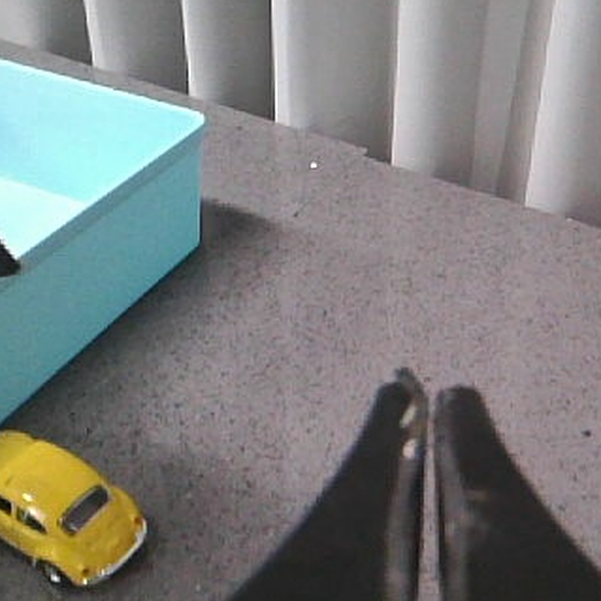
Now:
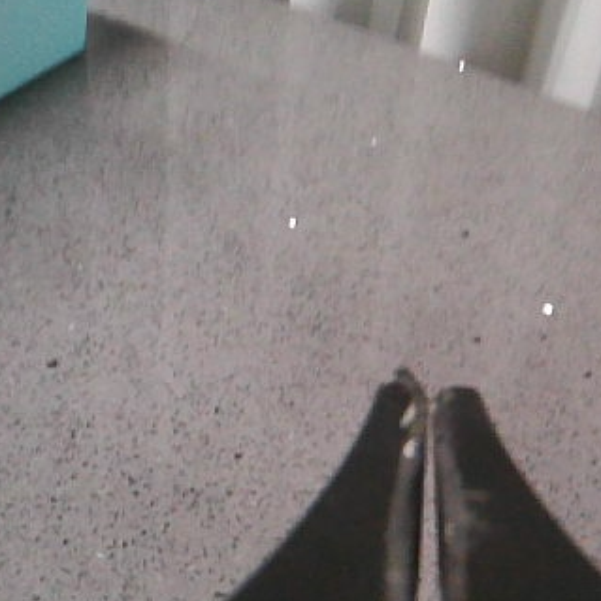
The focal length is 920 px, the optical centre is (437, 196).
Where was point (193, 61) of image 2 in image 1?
[302, 243]
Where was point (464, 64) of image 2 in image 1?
[571, 221]
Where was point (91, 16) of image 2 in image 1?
[205, 207]
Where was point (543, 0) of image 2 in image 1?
out of view
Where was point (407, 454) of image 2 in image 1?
on the gripper
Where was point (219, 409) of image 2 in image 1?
out of view
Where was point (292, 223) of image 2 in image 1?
hidden
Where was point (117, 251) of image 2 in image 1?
[238, 486]
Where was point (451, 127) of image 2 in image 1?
[562, 297]
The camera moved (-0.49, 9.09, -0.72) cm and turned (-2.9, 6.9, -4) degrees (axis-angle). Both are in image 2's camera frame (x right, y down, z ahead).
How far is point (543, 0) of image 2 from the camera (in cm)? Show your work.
Match in image 1: out of view, so can't triangulate
Estimated depth: about 72.8 cm
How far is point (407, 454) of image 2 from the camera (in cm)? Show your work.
Match in image 1: it moves with the camera, so can't triangulate
Estimated depth: about 9.3 cm
